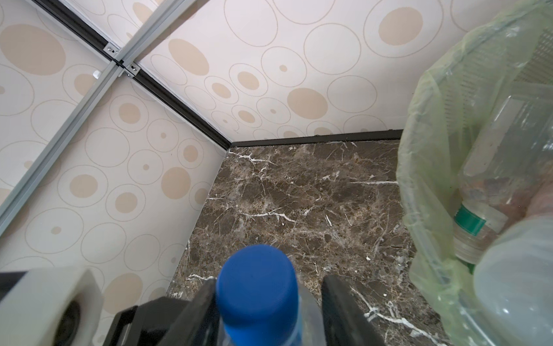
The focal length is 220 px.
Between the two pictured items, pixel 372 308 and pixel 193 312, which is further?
pixel 372 308

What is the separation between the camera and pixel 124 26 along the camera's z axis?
0.499 metres

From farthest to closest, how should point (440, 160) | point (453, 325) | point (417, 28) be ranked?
point (417, 28) → point (440, 160) → point (453, 325)

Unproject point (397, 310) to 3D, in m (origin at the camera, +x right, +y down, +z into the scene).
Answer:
(0.189, 0.201, 0.356)

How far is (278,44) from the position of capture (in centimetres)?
41.9

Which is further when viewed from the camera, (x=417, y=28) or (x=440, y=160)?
(x=417, y=28)

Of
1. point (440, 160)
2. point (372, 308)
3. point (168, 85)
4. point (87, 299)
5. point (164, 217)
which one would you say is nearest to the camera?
point (87, 299)

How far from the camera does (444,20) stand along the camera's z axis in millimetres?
301

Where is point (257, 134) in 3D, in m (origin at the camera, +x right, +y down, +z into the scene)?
(-0.069, -0.128, 0.762)

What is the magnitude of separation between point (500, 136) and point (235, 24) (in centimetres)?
42.2

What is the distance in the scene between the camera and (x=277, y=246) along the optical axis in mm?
528

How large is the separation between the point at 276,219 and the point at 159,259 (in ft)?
1.481

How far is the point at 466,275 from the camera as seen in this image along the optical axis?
0.394 feet

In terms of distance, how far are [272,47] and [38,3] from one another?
1.825 feet

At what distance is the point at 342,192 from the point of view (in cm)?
49.5

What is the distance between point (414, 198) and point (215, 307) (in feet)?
0.437

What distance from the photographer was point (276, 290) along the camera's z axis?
0.075m

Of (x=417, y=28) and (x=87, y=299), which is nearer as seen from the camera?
(x=87, y=299)

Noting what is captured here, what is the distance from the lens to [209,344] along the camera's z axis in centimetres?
8.3

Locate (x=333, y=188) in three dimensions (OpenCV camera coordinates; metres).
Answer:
(0.131, 0.032, 0.512)

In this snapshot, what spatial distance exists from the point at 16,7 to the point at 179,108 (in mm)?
395

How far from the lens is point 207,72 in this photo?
56.0 cm

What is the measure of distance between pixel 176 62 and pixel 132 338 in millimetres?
588
